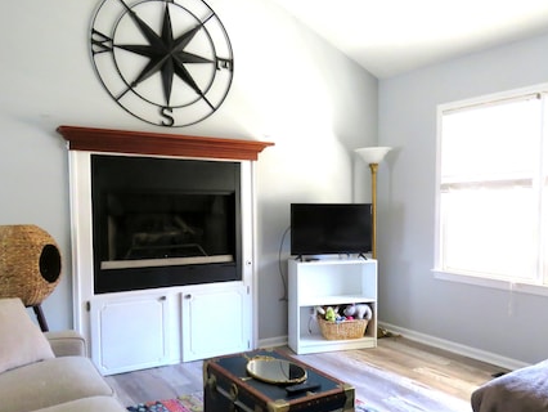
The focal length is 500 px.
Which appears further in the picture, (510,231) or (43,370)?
(510,231)

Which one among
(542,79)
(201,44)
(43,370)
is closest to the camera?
(43,370)

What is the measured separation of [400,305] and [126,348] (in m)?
2.51

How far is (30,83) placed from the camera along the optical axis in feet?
12.0

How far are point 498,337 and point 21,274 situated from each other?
11.2ft

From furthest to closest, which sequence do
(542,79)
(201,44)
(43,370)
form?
(201,44), (542,79), (43,370)

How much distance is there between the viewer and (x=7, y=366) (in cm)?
253

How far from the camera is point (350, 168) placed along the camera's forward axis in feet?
16.1

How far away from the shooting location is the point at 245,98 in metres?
4.39

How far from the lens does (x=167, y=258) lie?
405cm

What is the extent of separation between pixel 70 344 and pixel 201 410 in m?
0.87

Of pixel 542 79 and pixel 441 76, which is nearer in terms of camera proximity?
pixel 542 79

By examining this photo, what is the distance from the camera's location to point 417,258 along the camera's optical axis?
14.8 ft

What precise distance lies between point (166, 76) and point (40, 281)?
180 cm

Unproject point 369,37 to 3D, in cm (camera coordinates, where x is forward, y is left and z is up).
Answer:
(441, -85, 148)

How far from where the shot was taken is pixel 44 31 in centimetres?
368

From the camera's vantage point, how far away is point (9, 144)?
11.8ft

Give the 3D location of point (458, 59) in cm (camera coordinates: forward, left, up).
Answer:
(417, -158, 125)

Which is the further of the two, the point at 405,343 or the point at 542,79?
the point at 405,343

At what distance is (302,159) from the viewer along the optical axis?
464cm

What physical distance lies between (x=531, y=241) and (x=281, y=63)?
2.61 m

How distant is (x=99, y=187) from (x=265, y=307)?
5.66 ft

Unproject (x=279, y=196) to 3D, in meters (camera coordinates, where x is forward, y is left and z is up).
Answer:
(4.53, -0.06, 0.08)
